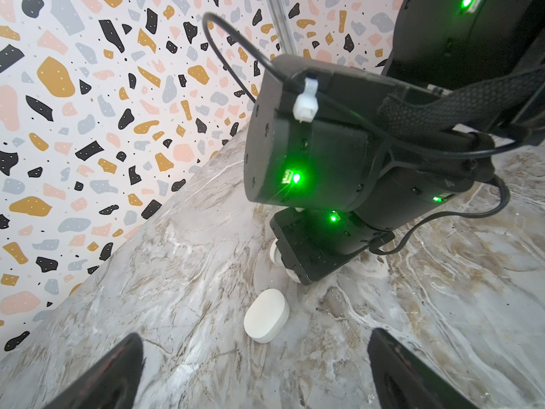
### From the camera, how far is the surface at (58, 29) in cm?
Roughly 43.1 cm.

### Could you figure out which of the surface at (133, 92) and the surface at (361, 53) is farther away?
The surface at (361, 53).

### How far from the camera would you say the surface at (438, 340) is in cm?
Roughly 21.4 cm.

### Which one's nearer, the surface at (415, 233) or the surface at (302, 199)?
The surface at (302, 199).

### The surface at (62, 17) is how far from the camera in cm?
Roughly 43.2 cm.

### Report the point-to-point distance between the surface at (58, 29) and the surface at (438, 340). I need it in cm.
Roughly 75.1 cm.

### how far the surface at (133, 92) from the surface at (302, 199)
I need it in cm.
Roughly 60.4 cm.

